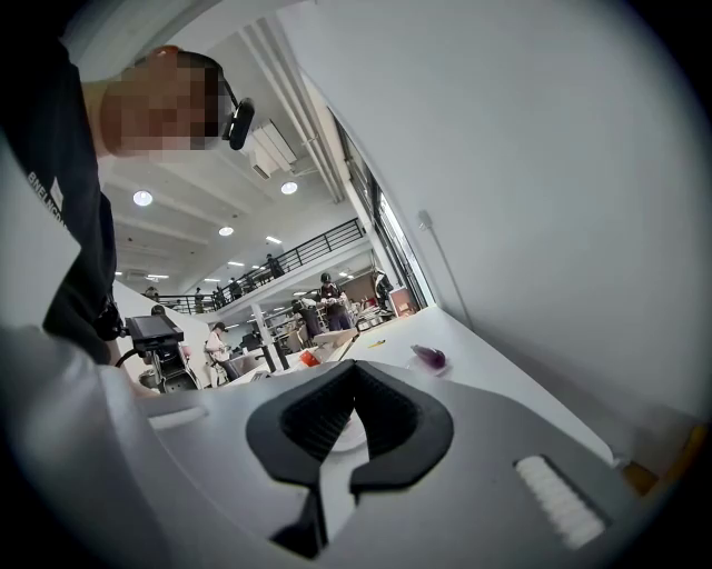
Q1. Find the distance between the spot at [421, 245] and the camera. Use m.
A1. 1.032 m.

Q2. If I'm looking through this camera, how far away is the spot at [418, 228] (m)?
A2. 0.953 m.

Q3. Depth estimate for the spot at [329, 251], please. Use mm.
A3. 5625 mm.

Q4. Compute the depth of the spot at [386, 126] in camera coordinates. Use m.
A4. 0.652 m.

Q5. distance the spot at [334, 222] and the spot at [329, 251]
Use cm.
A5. 104.6 cm.

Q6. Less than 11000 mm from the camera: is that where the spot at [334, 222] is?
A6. Yes.

